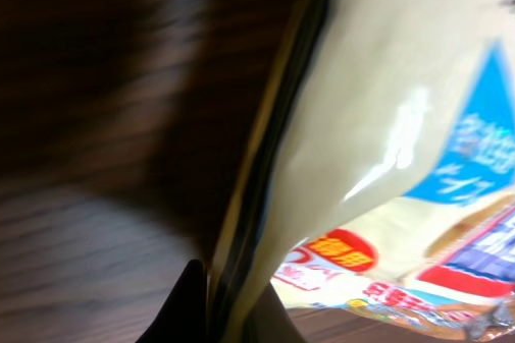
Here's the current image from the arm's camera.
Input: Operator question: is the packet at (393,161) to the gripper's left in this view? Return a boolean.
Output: False
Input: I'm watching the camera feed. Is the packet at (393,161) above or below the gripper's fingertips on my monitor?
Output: Above.
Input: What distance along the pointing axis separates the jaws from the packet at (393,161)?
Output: About 1.3 cm.
